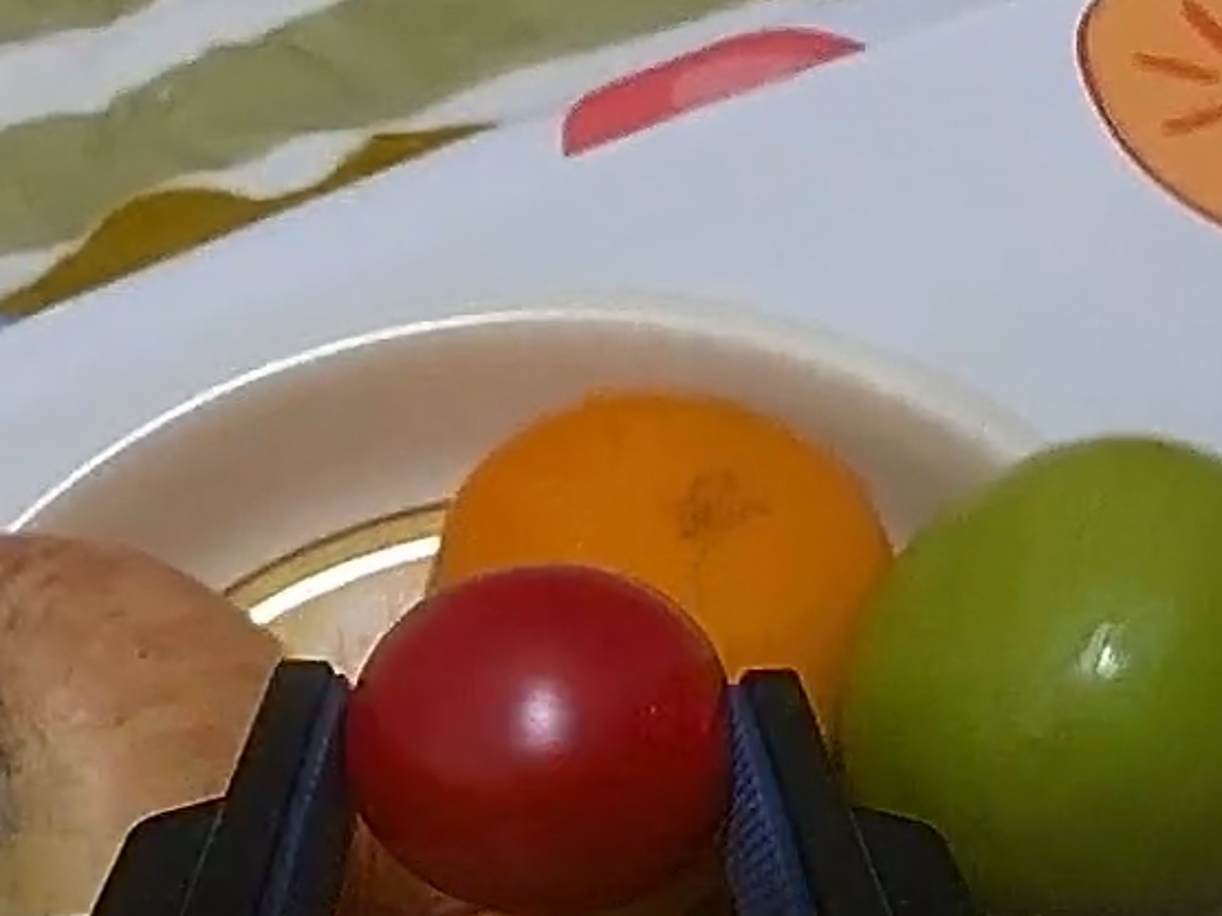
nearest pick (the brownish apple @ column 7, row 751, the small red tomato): small red tomato
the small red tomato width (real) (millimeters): 31
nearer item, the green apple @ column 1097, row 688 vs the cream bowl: green apple
